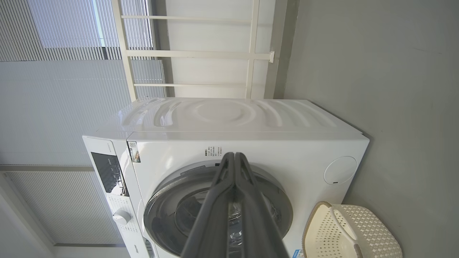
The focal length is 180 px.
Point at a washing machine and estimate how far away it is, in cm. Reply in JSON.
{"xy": [158, 147], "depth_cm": 44.8}
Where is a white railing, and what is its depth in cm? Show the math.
Location: (251, 56)
Endpoints: (120, 50), (255, 47)
Span in the image = sqrt((255 - 120)^2 + (50 - 47)^2) = 135 px
Physical span: about 81.2 cm
Depth = focal length * physical span / span in the image = 180 * 81.2 / 135 = 108.3 cm
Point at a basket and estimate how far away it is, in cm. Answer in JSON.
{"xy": [372, 242], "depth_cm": 38.1}
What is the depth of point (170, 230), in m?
0.566
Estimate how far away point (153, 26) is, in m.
1.067
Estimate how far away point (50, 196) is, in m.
1.679
